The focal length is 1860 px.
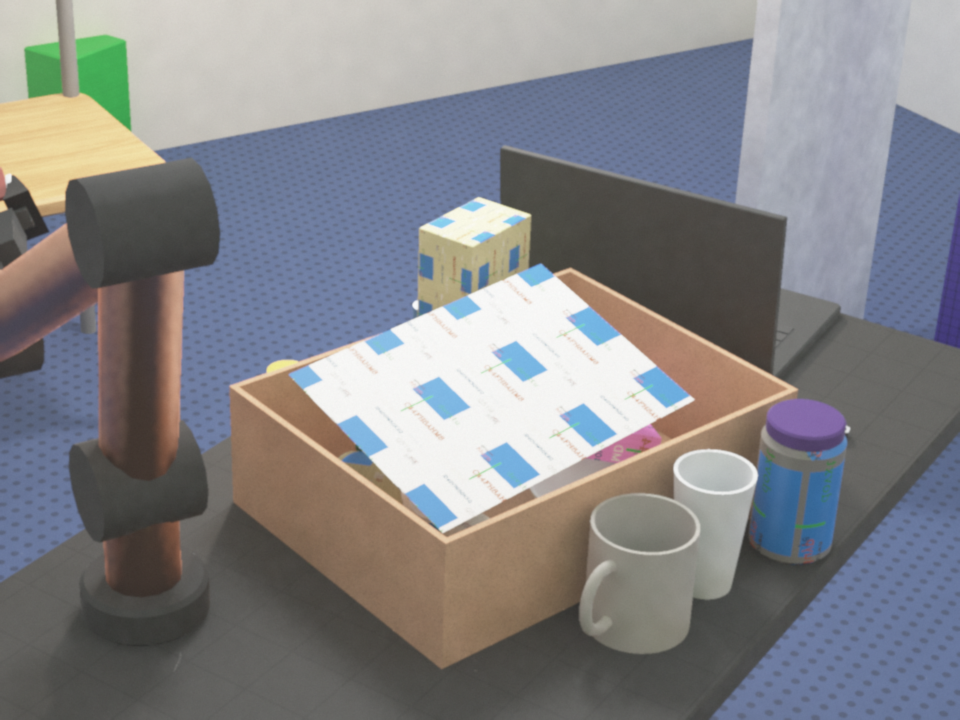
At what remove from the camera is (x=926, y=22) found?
4.46m

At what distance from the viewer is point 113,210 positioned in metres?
1.27

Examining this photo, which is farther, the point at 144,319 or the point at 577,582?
the point at 577,582

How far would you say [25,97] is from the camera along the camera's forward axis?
3.96 metres

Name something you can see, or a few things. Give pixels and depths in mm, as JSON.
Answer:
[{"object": "mug", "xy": [636, 582], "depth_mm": 1465}]

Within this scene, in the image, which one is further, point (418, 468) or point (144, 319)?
point (418, 468)

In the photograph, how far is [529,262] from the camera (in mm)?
1954

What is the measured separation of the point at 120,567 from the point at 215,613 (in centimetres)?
9.6

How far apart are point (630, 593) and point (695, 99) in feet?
10.66

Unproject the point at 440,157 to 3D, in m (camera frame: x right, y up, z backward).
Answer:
(-0.089, 0.458, -4.206)

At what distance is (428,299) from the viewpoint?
6.014 ft

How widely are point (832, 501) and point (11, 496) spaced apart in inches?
67.04

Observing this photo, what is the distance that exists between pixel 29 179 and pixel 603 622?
5.513 feet

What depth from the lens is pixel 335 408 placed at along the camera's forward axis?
1.58 m

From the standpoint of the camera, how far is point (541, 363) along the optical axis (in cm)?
166.3

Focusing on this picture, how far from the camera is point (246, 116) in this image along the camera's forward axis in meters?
4.27

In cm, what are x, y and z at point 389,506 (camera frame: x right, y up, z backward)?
(-7.1, -11.5, -146.3)

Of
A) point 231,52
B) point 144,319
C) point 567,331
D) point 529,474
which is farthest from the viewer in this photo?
point 231,52
